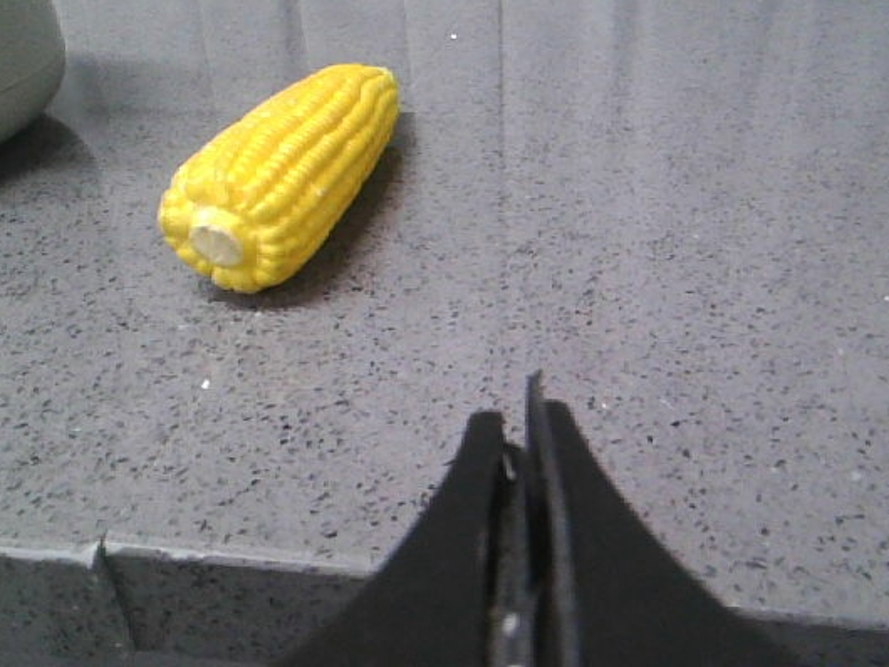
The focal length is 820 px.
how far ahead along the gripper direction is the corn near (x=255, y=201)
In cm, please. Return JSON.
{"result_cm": 14.9}

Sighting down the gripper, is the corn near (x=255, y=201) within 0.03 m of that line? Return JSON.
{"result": false}

